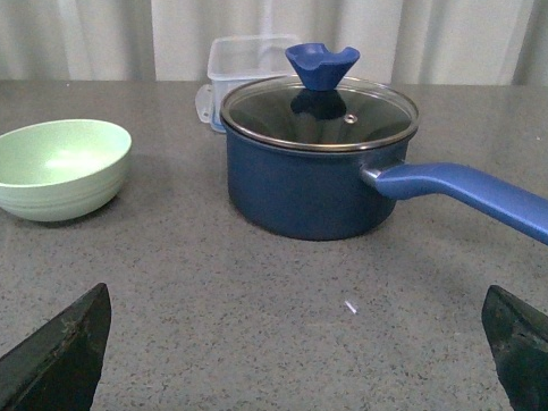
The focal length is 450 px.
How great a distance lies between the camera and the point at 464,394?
0.26m

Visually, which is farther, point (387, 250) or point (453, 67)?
point (453, 67)

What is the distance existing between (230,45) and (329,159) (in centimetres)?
43.7

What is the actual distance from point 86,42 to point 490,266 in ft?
2.19

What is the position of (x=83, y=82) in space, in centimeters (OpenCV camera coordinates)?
(-31.7, -20.5, 72.9)

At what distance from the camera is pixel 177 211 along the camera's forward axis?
0.41 m

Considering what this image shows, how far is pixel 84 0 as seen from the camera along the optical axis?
0.68 m

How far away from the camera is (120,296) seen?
318mm

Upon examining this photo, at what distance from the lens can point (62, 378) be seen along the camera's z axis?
0.08 m

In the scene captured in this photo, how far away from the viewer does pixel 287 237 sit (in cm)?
38.3

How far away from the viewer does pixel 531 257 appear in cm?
37.1

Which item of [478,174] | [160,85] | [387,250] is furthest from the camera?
[160,85]

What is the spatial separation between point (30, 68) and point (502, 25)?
775 mm

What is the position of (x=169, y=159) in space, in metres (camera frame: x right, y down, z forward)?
(-0.117, -0.052, 0.502)

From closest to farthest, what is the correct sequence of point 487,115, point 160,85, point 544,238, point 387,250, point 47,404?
point 47,404 < point 544,238 < point 387,250 < point 487,115 < point 160,85

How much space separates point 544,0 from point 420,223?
0.56 m

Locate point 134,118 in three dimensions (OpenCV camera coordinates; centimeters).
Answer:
(-19.0, -11.8, 60.4)

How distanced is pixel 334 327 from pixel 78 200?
0.23 meters

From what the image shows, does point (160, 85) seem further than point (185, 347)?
Yes

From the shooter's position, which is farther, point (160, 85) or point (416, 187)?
point (160, 85)

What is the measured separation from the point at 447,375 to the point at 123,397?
188 mm

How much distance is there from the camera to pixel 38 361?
0.236ft

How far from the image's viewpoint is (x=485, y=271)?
0.35 meters
